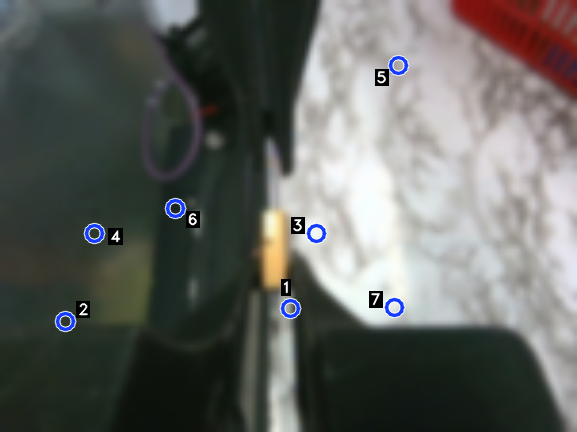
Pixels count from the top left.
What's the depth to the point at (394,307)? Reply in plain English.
About 16.1 in from the camera.
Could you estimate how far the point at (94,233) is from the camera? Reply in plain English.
Looks like 20.0 in.
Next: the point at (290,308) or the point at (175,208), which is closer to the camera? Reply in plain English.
The point at (290,308), by the look of it.
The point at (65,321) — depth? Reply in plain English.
I'd say 18.4 in.
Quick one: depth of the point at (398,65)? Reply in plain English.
The point at (398,65) sits about 20.5 in away.
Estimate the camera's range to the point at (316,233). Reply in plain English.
Maybe 17.9 in.
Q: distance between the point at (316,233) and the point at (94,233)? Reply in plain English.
It's about 12.7 in.
